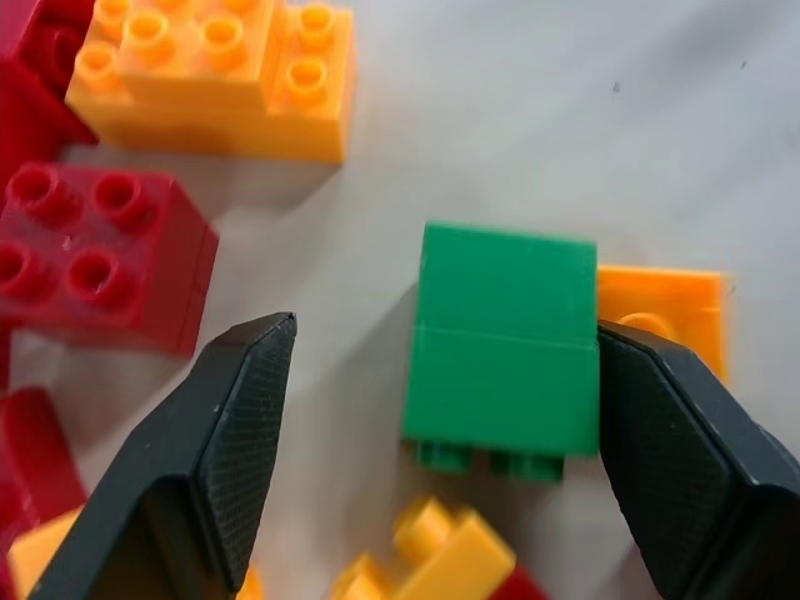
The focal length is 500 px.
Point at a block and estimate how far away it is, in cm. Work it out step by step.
Location: (504, 346)
Endpoints: (496, 473), (522, 234)
Apparent size = √((522 − 496)² + (473 − 234)²) = 240 px
Physical size ≈ 4.4 cm
Depth = focal length × physical size / apparent size = 500 × 4.4 / 240 = 9.2 cm
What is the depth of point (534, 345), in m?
0.09
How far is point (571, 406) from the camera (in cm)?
8.2
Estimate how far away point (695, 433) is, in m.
0.06
